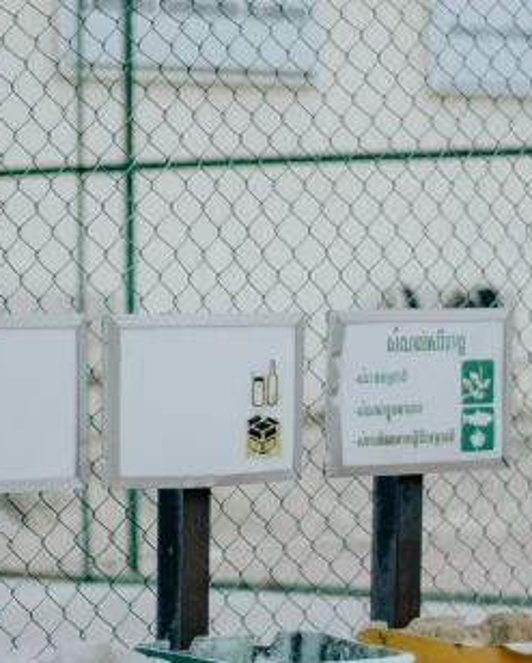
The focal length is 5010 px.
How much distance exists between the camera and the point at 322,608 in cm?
2740

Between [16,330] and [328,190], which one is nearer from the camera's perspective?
[16,330]

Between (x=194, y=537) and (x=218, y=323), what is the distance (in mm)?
447

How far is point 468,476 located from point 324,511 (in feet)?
9.55

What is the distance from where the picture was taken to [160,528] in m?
10.4

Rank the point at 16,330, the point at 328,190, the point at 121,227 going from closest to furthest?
the point at 16,330
the point at 121,227
the point at 328,190

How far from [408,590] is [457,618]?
0.12 m

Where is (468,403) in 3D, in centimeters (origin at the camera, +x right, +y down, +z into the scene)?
(45, 16, 1124)

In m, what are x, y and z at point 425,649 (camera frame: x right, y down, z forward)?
(0.33, 0.66, 10.33)

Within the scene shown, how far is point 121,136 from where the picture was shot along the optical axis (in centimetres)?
3440

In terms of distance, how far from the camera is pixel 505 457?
37.7 ft

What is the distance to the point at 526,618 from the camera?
10735 mm

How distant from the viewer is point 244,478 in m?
10.3

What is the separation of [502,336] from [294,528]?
2217 centimetres

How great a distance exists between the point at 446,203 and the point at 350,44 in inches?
61.1

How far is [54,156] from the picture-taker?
114ft

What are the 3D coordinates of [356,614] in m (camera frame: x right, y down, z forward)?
(0.48, 1.51, 26.62)

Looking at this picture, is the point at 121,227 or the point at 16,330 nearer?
the point at 16,330

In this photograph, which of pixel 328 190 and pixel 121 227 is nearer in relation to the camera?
pixel 121 227

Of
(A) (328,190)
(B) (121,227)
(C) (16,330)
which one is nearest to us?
(C) (16,330)

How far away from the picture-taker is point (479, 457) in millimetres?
11320

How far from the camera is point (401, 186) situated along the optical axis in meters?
35.6

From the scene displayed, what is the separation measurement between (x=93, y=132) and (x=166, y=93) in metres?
0.89
